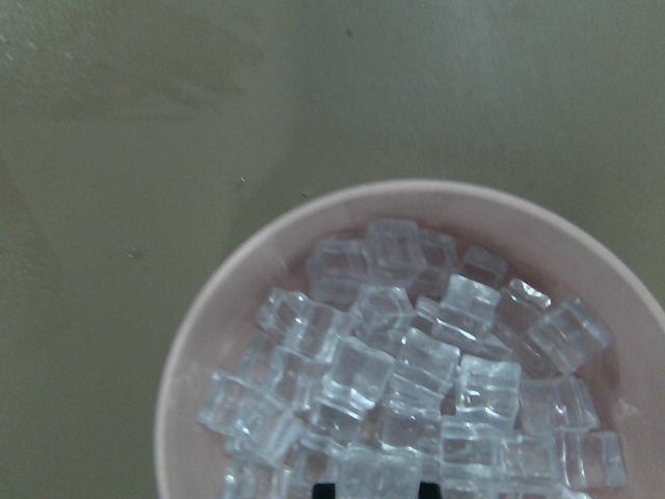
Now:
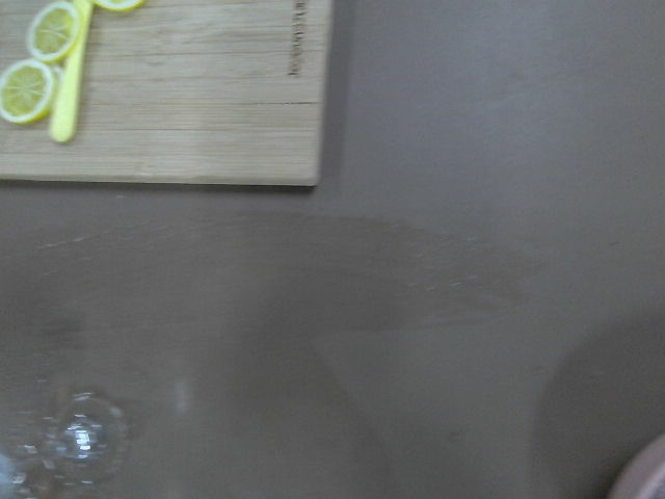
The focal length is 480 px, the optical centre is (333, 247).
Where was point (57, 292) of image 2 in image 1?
out of view
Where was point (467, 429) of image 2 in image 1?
[147, 248]
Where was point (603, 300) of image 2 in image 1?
[328, 107]
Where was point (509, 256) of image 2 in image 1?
[229, 42]
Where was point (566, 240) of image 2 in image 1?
[299, 28]
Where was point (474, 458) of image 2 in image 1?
[150, 282]
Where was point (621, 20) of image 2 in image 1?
out of view
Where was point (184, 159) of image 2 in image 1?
out of view
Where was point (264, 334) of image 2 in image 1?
out of view
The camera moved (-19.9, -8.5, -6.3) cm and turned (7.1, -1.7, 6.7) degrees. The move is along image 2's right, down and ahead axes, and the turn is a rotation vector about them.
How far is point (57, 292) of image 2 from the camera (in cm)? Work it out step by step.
Match in image 1: out of view, so can't triangulate
Estimated depth: about 41.9 cm
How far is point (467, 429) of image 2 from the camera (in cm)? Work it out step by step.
Match in image 1: (147, 248)
Lens distortion: small
Corrected for the turn = (147, 248) rotated by (-7.1, 1.7, -6.7) degrees = (166, 328)
Shift in x = 166 - 467 = -301 px
Pixels from centre = 166 - 333 = -167 px
Depth = (focal length * move right - pixels from centre * move ahead) / shift = (480 * (-19.9) - (-167) * (-6.3)) / (-301) = (-9552 - 1052.1) / (-301) = -10604.1 / (-301) = 35.2 cm
